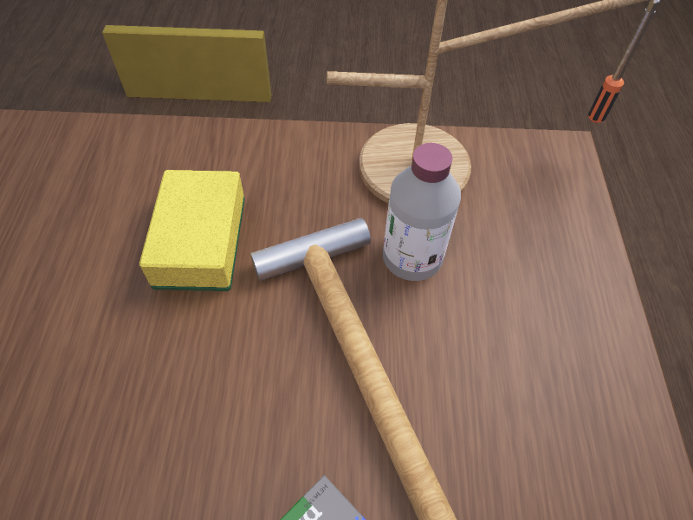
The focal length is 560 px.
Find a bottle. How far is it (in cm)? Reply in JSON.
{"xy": [421, 214], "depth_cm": 44.1}
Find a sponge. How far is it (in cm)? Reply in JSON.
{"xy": [194, 231], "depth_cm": 49.5}
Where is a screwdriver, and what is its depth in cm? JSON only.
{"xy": [615, 81], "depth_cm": 52.1}
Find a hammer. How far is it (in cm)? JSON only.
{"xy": [360, 354], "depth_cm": 44.8}
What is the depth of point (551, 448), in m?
0.43
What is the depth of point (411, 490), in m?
0.40
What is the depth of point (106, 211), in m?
0.56
